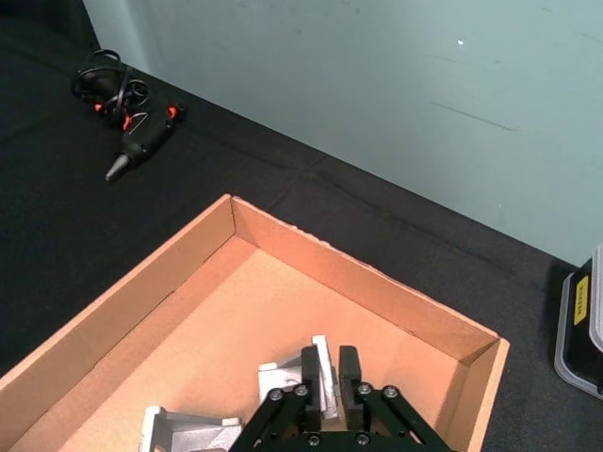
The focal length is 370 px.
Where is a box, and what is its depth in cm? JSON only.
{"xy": [237, 291], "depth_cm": 25.6}
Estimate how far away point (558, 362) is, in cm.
22.9
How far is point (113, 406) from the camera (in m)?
0.202
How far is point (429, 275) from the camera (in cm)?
27.7
